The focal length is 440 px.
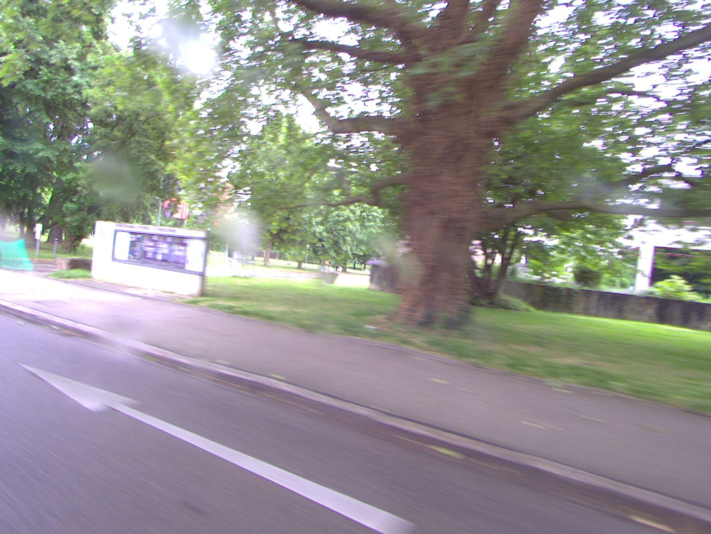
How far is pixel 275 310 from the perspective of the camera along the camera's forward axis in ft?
34.8

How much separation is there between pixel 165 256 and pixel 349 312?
5613 mm

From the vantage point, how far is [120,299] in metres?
10.8

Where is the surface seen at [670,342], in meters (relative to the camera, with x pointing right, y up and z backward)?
(9.73, -2.25, -13.87)

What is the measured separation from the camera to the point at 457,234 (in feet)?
29.8

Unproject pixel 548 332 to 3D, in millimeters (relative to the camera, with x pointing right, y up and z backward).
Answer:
(5524, -1816, -12741)

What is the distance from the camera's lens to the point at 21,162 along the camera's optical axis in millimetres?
21776

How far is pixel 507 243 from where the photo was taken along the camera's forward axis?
21.7 metres

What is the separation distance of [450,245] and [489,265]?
1482 centimetres

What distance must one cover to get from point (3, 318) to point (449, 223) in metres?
8.60

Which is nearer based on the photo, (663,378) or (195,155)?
(663,378)

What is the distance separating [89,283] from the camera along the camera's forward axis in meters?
13.2

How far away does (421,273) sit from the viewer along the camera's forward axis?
897 centimetres

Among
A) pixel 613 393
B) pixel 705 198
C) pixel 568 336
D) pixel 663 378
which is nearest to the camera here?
pixel 613 393

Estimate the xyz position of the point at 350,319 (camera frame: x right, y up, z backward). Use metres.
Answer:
(-0.12, -1.15, -10.01)

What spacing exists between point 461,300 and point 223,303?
585cm

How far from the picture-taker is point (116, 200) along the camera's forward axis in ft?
81.7

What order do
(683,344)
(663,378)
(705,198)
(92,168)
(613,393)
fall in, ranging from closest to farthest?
(613,393) < (663,378) < (705,198) < (683,344) < (92,168)

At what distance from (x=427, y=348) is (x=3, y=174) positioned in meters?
23.9

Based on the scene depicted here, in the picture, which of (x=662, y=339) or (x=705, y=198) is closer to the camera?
(x=705, y=198)

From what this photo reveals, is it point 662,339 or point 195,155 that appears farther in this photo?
point 662,339

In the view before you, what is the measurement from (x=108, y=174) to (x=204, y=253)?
12212 mm

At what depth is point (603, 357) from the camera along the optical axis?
361 inches
